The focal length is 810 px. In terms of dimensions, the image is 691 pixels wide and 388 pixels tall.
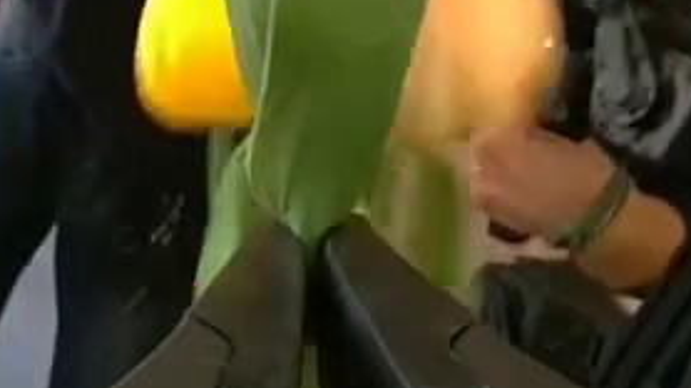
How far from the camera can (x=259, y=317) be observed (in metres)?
0.07

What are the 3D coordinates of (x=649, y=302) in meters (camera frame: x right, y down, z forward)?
(0.082, 0.029, 0.236)

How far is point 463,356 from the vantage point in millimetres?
70

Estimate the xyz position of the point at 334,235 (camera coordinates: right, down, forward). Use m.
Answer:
(-0.002, 0.005, 0.098)

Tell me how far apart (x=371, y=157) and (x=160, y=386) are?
0.05m

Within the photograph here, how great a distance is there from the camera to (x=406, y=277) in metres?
0.09

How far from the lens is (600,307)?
0.48 meters

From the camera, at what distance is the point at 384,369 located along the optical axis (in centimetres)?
7.3

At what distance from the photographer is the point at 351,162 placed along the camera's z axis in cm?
10.6

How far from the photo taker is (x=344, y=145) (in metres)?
0.10

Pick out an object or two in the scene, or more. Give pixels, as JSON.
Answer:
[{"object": "person", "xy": [108, 60]}]

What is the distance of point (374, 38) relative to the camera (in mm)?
100
